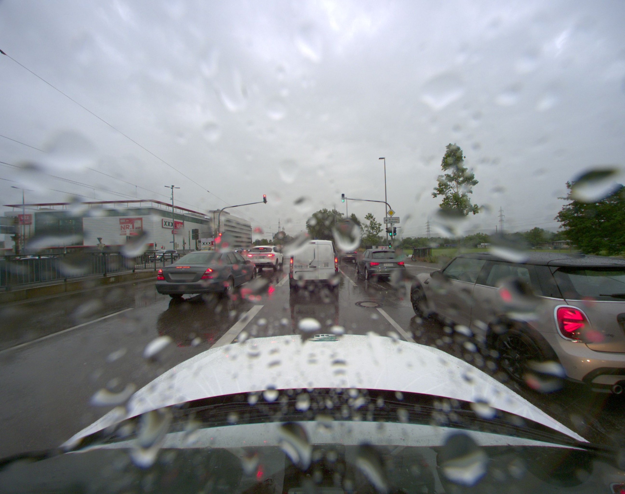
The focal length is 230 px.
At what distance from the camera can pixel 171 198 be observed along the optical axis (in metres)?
46.2

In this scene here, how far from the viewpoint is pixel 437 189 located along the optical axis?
56.3ft

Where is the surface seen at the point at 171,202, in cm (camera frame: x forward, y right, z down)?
(4643, -2881, -848)

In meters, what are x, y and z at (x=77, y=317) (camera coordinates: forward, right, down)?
(8.14, -8.33, 2.46)

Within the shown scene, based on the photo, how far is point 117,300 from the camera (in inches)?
380

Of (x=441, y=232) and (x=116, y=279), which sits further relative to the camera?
(x=441, y=232)

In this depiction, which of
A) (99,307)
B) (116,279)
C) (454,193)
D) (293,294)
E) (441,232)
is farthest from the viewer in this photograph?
(441,232)

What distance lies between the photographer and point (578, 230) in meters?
30.2

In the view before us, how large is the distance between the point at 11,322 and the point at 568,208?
160ft

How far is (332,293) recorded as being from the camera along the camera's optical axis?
7712 millimetres

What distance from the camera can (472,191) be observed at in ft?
56.4

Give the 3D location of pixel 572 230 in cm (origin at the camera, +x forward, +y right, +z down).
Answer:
(3056, 3338, -194)

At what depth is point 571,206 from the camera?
1206 inches

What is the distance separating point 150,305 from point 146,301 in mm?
183

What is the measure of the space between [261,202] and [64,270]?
53.9ft

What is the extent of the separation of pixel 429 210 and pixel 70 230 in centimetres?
3102

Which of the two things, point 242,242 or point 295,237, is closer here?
point 295,237

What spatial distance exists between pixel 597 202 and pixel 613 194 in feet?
20.6

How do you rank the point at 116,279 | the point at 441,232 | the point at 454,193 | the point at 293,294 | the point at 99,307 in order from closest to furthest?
1. the point at 293,294
2. the point at 99,307
3. the point at 116,279
4. the point at 454,193
5. the point at 441,232

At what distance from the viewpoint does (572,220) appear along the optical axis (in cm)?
2997

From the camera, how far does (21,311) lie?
614cm

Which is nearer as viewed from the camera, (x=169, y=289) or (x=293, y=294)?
(x=169, y=289)

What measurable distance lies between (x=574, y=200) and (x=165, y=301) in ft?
154
